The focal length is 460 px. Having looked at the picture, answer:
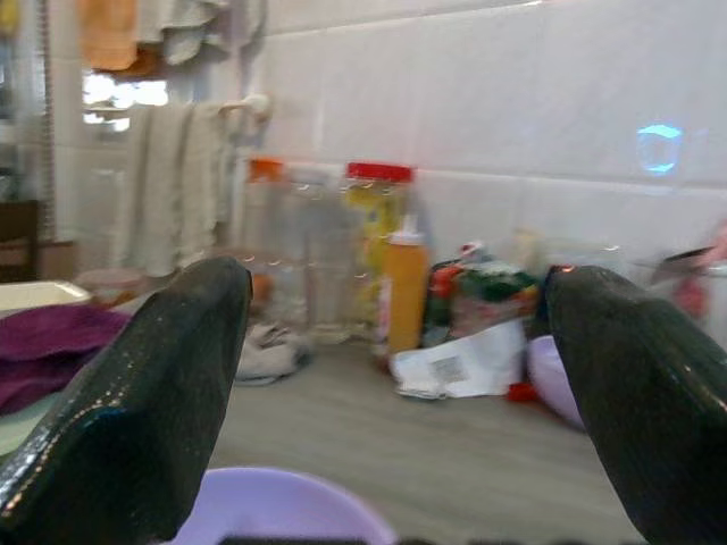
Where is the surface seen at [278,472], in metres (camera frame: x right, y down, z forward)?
(-0.043, 0.102, 0.226)

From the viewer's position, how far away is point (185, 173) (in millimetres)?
944

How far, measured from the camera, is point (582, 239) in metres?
0.585

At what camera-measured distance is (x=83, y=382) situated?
5.8cm

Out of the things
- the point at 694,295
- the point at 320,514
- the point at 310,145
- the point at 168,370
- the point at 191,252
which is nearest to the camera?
the point at 168,370

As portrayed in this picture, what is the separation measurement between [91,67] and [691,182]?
3.786 feet

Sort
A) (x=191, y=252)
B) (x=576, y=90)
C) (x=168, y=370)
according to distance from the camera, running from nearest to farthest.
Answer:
(x=168, y=370) < (x=576, y=90) < (x=191, y=252)

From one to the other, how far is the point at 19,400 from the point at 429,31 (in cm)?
65.4

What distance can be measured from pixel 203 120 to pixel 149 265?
35.3cm

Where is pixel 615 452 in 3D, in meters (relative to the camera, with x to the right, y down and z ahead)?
(0.042, 0.031, 0.077)

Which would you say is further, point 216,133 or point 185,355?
point 216,133

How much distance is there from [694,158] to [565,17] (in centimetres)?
23.4

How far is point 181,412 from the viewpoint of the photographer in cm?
6.6

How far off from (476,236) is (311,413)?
0.358 m

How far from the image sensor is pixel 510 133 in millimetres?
626

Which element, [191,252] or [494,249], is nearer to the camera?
[494,249]

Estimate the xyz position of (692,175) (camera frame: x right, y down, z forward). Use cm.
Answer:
(37.4, -10.3, 52.7)

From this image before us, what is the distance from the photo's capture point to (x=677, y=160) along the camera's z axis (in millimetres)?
534

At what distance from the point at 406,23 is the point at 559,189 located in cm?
33.7

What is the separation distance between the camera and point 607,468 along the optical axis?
80 millimetres

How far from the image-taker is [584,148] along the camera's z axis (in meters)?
0.583

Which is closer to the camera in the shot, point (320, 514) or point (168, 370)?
point (168, 370)

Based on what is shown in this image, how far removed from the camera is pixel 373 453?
14.14 inches
